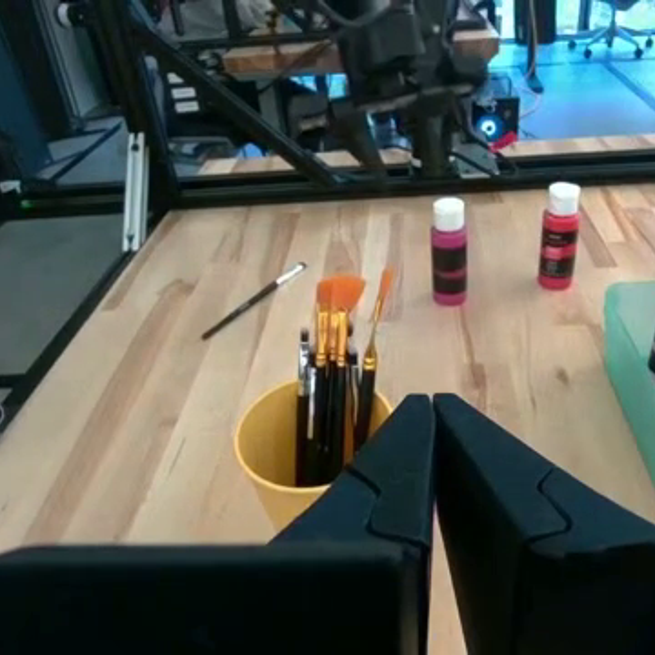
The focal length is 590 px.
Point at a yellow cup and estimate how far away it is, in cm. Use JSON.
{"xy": [266, 430], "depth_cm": 32.2}
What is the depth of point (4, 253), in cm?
258.8
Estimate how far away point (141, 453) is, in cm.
43.3
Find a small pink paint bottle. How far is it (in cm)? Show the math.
Pixel: (448, 235)
Edges: (449, 197), (449, 304)
Span in pixels = 304 − 197 = 107 px
Physical span ≈ 10.1 cm
Distance = focal length × physical span ÷ span in pixels = 590 × 10.1 ÷ 107 = 55.7 cm
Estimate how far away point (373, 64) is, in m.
0.500
